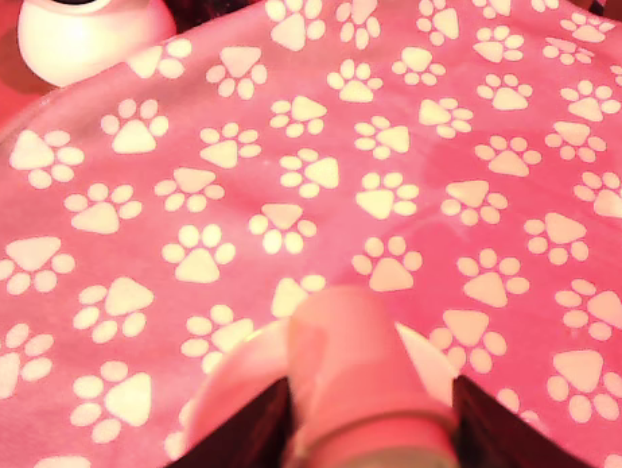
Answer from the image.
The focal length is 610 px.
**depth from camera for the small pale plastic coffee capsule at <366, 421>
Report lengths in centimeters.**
9.6 cm

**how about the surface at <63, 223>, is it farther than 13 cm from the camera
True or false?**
true

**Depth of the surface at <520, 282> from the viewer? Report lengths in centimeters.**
28.3 cm

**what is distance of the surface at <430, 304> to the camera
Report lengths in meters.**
0.275 m

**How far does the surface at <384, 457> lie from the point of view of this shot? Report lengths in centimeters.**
9.6 cm

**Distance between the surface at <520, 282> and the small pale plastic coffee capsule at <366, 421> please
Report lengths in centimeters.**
20.8 cm

